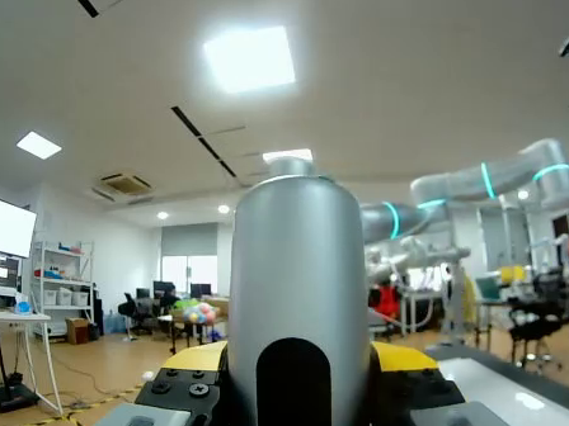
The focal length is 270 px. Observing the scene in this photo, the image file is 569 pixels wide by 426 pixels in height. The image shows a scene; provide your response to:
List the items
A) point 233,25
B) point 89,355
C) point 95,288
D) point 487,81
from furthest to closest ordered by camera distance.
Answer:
1. point 95,288
2. point 89,355
3. point 487,81
4. point 233,25

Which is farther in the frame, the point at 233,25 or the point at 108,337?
the point at 108,337

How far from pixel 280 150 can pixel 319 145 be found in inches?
19.04

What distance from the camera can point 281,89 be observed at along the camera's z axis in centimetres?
221.4

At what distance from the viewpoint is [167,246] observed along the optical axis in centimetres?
556.9

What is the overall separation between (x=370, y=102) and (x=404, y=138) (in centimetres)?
86.6

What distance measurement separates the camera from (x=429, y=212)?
0.698 meters

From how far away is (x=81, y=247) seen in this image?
3911 millimetres

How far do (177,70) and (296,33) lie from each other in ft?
3.233

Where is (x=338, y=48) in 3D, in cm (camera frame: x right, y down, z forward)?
(38.3, -126.4, 175.0)

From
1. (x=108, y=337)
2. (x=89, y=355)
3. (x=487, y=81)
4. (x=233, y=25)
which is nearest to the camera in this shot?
(x=233, y=25)

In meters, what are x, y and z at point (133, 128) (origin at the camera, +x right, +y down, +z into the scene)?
(-1.645, -0.934, 2.505)

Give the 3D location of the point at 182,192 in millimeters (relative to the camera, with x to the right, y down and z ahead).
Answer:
(-1736, -369, 4338)

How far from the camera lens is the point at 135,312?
402.9 centimetres

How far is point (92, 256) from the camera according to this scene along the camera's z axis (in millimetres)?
3875

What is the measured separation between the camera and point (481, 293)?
1.958 metres

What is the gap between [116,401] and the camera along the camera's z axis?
1.484 metres

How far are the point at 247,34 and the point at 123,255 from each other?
16.571 ft

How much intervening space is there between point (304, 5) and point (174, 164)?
2654 mm

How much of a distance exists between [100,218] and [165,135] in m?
3.035

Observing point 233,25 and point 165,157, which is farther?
point 165,157

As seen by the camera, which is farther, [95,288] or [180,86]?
[95,288]

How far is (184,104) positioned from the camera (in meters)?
2.294
